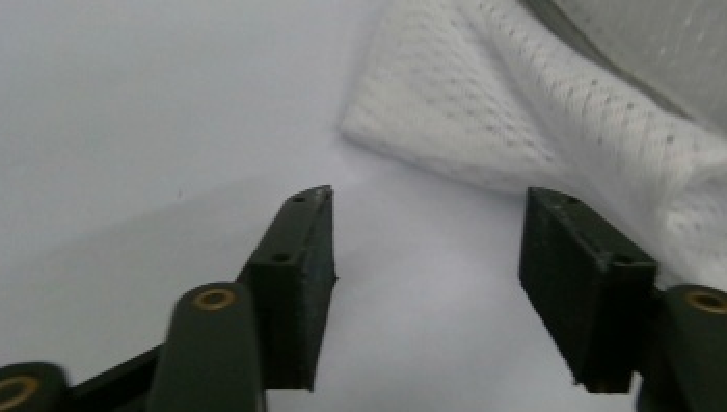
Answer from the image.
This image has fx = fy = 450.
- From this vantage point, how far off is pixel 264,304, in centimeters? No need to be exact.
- 7 centimeters.
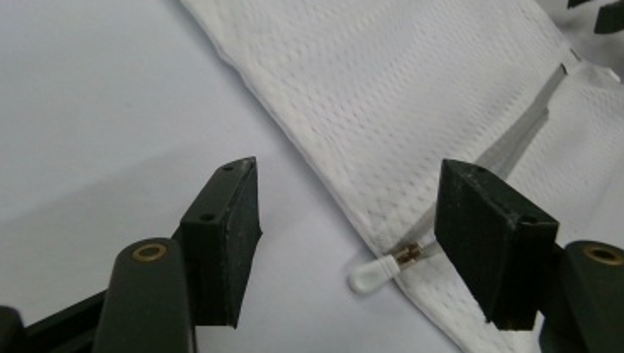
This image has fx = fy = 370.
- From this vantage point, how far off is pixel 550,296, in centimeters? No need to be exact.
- 7 centimeters.
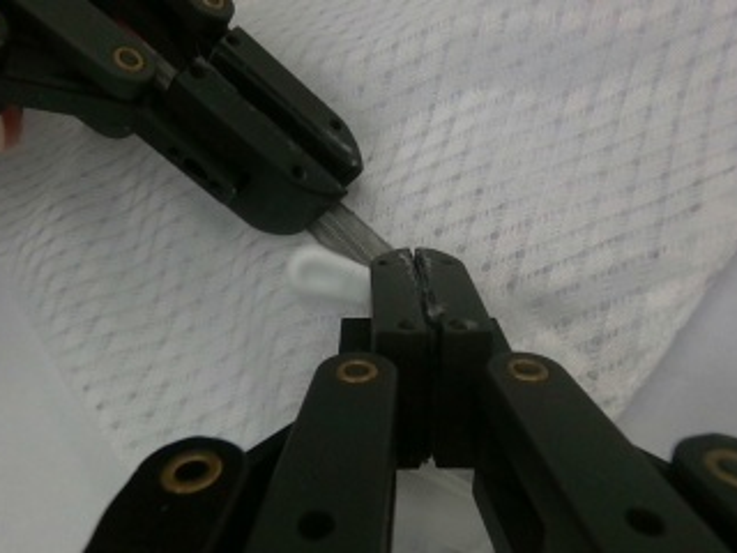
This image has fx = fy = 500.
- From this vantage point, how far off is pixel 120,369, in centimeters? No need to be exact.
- 14 centimeters.
